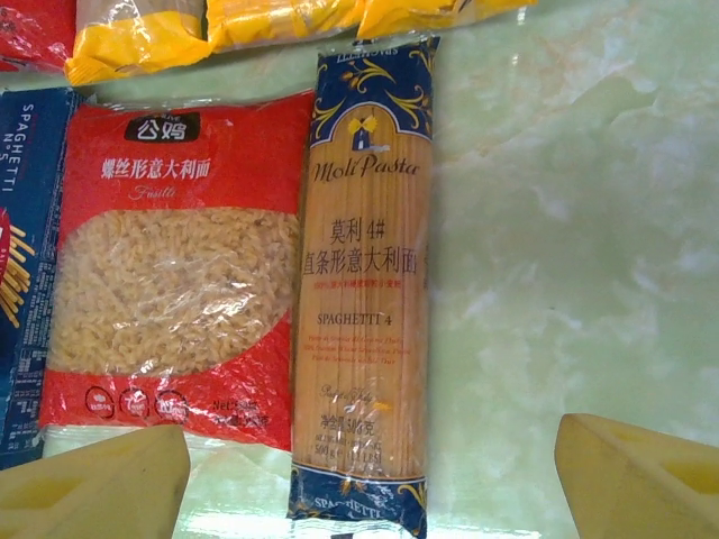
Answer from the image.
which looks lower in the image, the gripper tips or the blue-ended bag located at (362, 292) the gripper tips
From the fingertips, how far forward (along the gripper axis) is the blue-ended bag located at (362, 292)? around 146 millimetres
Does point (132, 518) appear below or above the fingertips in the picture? below
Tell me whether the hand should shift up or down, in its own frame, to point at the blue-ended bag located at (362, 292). down
